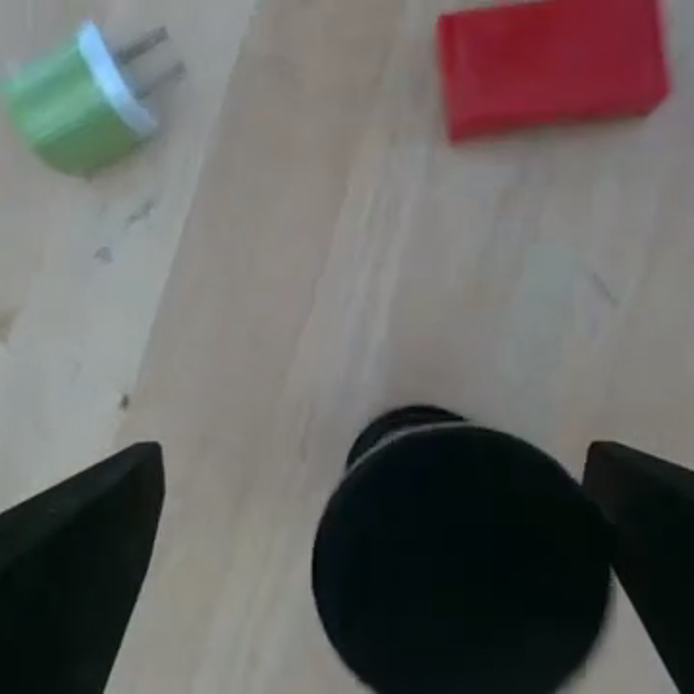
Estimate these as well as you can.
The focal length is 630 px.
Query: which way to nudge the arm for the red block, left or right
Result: right
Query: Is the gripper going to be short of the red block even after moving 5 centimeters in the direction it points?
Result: yes
